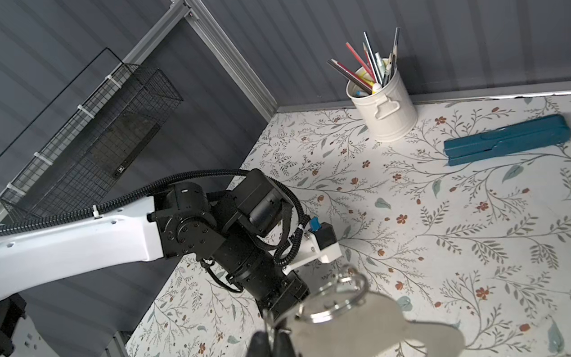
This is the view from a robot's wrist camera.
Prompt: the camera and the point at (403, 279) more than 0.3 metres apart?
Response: Yes.

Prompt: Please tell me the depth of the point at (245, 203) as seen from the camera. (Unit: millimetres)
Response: Around 373 millimetres.

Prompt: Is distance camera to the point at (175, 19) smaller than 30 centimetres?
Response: No.

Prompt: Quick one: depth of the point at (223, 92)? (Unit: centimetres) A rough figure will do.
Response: Around 88 centimetres.

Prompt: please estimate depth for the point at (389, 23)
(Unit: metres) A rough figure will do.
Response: Around 0.56 metres.

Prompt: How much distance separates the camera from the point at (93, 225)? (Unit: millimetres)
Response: Around 313 millimetres.

